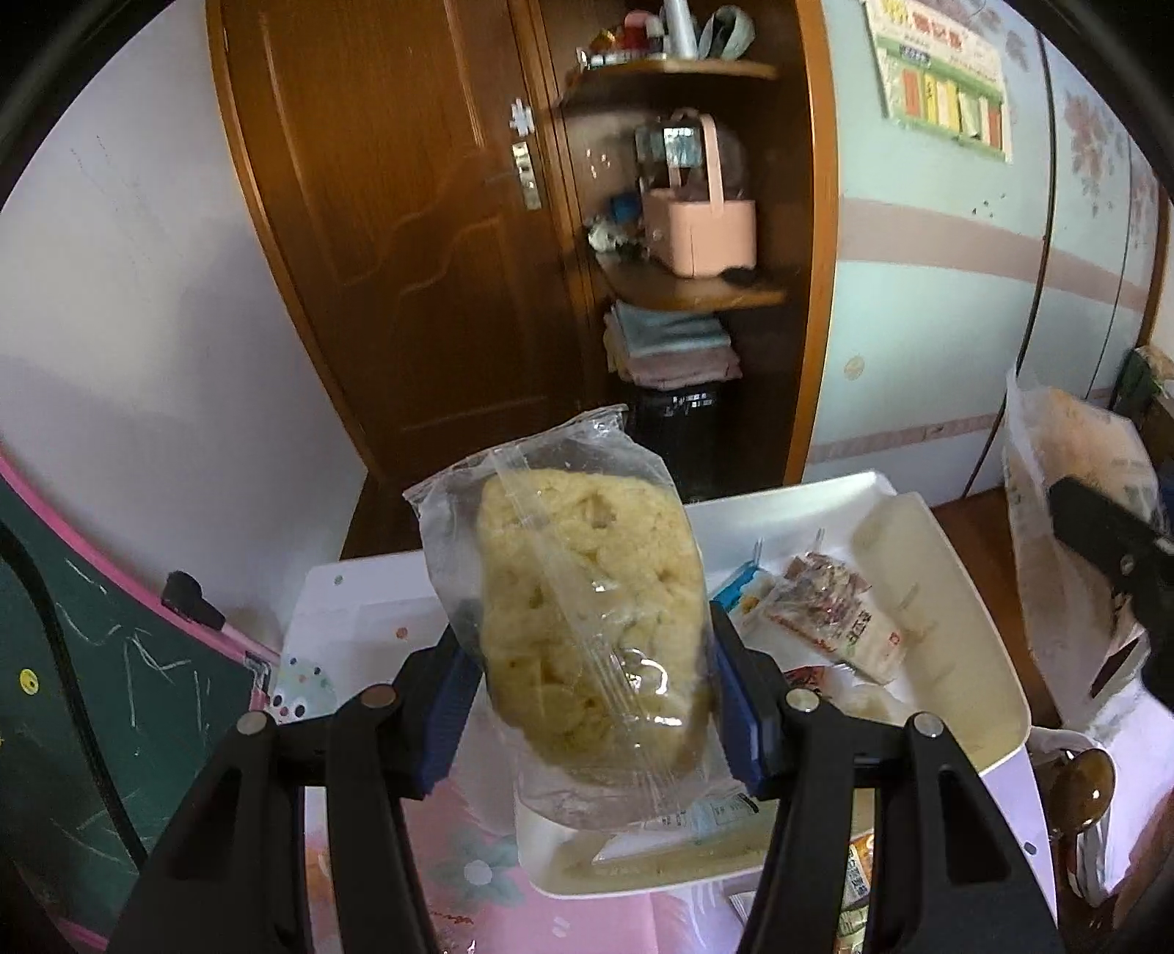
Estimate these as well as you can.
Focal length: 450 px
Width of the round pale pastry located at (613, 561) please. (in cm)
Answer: 5cm
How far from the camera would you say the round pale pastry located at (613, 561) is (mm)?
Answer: 102mm
